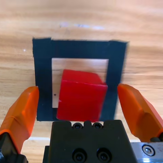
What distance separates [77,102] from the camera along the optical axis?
11.4 centimetres

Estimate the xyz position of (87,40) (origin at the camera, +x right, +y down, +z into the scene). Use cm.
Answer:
(0.6, -4.3, 14.4)

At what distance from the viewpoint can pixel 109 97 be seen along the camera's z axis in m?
0.17

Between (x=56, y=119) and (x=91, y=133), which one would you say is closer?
(x=91, y=133)

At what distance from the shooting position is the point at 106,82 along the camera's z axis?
0.16m

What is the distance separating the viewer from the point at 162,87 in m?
0.17

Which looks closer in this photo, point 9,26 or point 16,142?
point 16,142

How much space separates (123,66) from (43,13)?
104mm

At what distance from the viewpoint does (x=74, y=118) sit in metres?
0.12

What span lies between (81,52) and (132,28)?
5.9cm

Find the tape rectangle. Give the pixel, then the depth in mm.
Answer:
[43,68], 150 mm

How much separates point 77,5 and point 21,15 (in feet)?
0.19

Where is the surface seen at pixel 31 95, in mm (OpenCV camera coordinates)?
(-44, 12, 113)

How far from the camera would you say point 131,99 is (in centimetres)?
11.3

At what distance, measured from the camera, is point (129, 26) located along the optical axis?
14.3 centimetres

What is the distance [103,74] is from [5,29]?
0.12m

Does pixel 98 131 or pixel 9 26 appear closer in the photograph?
pixel 98 131

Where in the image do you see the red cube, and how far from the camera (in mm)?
[80,96], 112 mm

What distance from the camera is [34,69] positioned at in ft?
0.49
